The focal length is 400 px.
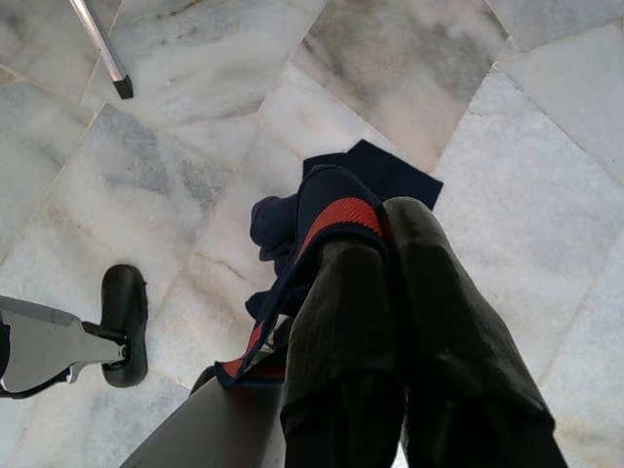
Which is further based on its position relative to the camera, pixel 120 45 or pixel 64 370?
pixel 120 45

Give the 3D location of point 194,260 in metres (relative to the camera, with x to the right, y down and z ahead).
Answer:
(-0.196, 0.048, 0.644)

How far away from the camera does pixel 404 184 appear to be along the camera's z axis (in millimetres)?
657

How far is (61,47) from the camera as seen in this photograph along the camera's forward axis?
2.222ft

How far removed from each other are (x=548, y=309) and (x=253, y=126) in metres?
0.574

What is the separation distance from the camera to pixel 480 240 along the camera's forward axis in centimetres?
65.2

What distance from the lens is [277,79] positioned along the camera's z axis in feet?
2.210

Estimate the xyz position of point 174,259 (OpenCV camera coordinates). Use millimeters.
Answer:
(-230, 46, 644)

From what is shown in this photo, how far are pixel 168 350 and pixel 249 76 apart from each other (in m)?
0.475

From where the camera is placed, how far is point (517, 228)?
654mm

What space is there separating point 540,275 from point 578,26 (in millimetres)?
444

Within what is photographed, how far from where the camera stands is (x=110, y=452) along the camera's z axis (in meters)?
0.616

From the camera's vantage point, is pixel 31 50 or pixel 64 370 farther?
pixel 31 50

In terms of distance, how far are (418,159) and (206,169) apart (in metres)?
0.356

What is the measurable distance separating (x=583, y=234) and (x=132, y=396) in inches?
30.84

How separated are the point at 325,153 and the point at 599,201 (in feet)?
1.533

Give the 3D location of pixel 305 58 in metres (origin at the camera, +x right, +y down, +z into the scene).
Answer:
(-0.015, -0.300, 0.678)

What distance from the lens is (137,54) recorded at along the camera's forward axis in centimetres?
67.6

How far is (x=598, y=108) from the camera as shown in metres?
0.675

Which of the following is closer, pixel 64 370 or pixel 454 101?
pixel 64 370

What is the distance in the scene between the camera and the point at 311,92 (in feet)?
2.203
